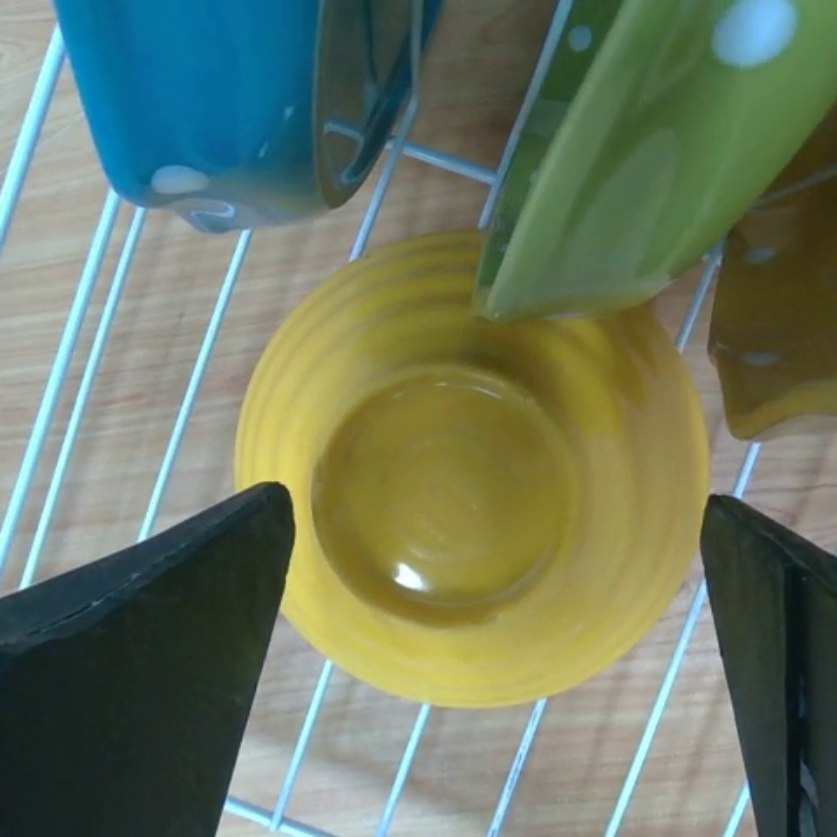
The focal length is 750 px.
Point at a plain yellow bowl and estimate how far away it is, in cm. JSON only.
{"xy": [471, 471], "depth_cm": 15.2}
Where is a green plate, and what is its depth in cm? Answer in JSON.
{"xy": [665, 149], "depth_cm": 7.2}
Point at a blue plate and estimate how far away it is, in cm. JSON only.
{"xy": [236, 95], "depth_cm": 8.7}
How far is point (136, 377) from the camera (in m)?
0.231
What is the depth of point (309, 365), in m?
0.174
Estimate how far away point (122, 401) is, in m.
0.232
